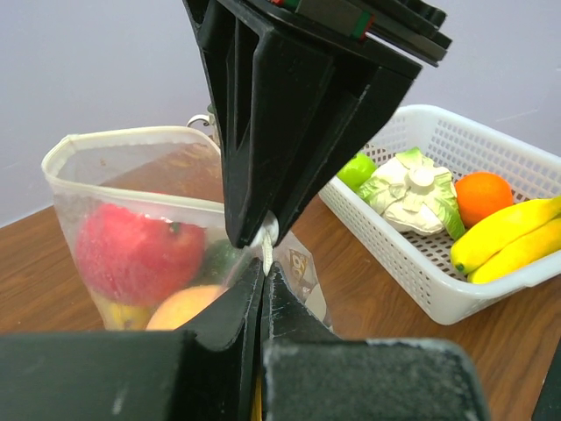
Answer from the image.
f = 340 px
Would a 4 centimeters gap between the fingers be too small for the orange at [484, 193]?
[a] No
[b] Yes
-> b
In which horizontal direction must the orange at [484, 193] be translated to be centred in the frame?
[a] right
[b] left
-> b
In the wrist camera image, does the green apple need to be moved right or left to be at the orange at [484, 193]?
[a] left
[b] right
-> b
